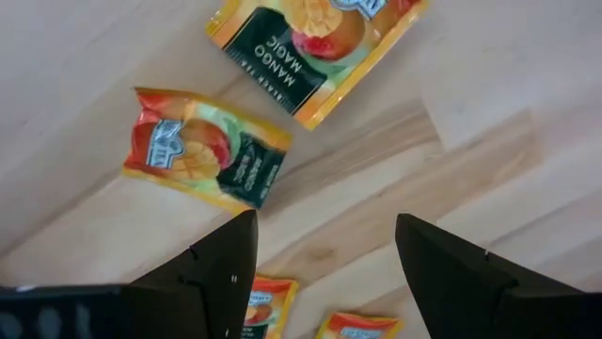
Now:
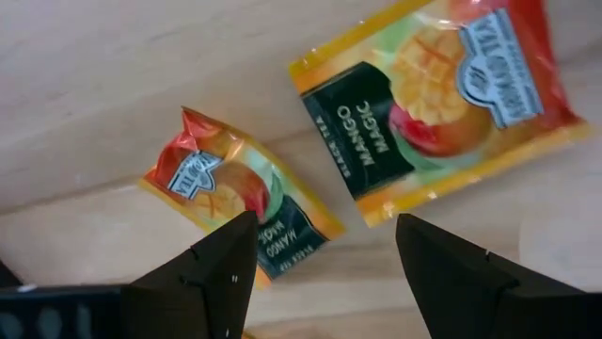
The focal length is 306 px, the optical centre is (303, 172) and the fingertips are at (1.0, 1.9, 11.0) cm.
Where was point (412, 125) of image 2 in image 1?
[311, 42]
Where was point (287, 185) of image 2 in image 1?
[238, 121]
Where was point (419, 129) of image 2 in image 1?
[316, 43]
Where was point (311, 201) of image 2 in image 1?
[261, 126]
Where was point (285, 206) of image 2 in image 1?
[244, 140]
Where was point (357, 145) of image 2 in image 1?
[278, 72]
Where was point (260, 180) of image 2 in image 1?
[216, 127]
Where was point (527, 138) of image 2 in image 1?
[390, 22]
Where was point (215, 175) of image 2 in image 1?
[181, 136]
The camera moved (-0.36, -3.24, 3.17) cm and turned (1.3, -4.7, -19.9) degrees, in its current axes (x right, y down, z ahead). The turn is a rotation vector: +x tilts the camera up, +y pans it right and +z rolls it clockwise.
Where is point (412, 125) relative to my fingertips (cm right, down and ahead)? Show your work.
Match in image 1: (311, 42)
Lens distortion: small
Without the rotation = (311, 42) rotated by (-1.3, 4.7, 19.9) degrees = (378, 63)
Parallax in y = 63 − 125 = -62 px
Pixels from centre = 63 − 172 = -109 px
Depth = (focal length × move down − pixels from centre × move ahead) / parallax = (306 × (-3.24) − (-109) × 3.17) / (-62) = (-991.44 − (-345.53)) / (-62) = -645.91 / (-62) = 10.4 cm
Right of the camera = (x − centre x) × depth / focal length = (412 − 303) × 10.4 / 306 = 3.7 cm
Down from the camera = (y − centre y) × depth / focal length = (125 − 172) × 10.4 / 306 = -1.6 cm
From the fingertips = (right, down, depth) − fingertips = (3.7, -1.6, 10.4) − (1.0, 1.9, 11.0) = (2.7, -3.5, -0.6) cm
Is that point where the fingertips would close? no
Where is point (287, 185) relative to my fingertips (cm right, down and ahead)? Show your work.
Match in image 1: (238, 121)
Lens distortion: small
Without the rotation = (238, 121) rotated by (-1.3, 4.7, 19.9) degrees = (283, 114)
Parallax in y = 114 − 185 = -71 px
Pixels from centre = 114 − 172 = -58 px
Depth = (focal length × move down − pixels from centre × move ahead) / parallax = (306 × (-3.24) − (-58) × 3.17) / (-71) = (-991.44 − (-183.86)) / (-71) = -807.58 / (-71) = 11.4 cm
Right of the camera = (x − centre x) × depth / focal length = (287 − 303) × 11.4 / 306 = -0.6 cm
Down from the camera = (y − centre y) × depth / focal length = (185 − 172) × 11.4 / 306 = 0.5 cm
From the fingertips = (right, down, depth) − fingertips = (-0.6, 0.5, 11.4) − (1.0, 1.9, 11.0) = (-1.6, -1.4, 0.4) cm
Is that point where the fingertips would close? maybe
